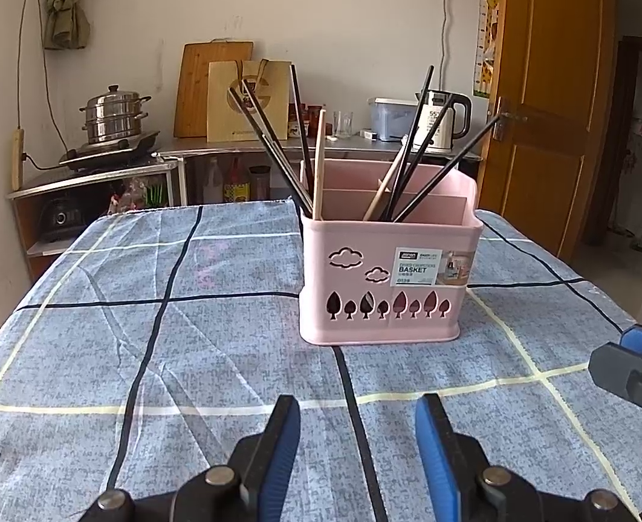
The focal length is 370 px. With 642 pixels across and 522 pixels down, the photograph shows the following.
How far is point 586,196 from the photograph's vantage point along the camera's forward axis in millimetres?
1582

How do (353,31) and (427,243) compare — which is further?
(353,31)

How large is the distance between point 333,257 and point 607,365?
0.674 feet

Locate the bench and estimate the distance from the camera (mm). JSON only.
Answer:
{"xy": [119, 376], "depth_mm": 258}

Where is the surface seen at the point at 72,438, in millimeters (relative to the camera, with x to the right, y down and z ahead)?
(-181, 116, 199)

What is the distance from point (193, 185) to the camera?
1399 mm

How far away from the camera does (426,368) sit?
0.931 feet

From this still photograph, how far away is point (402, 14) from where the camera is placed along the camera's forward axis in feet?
4.711

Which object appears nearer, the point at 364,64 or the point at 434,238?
the point at 434,238

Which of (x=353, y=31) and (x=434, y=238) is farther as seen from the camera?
(x=353, y=31)

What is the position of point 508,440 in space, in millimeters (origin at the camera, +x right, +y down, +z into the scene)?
(129, 122, 211)

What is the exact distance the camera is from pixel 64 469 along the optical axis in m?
0.174

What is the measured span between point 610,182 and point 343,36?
2.625 m

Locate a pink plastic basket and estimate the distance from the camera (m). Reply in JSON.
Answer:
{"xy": [392, 280], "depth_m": 0.293}

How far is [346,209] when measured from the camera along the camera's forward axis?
1.018 ft

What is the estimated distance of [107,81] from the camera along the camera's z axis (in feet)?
4.452

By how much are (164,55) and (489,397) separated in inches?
68.67

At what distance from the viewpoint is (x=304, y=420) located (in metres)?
0.233

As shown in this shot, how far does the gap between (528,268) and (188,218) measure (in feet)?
1.689
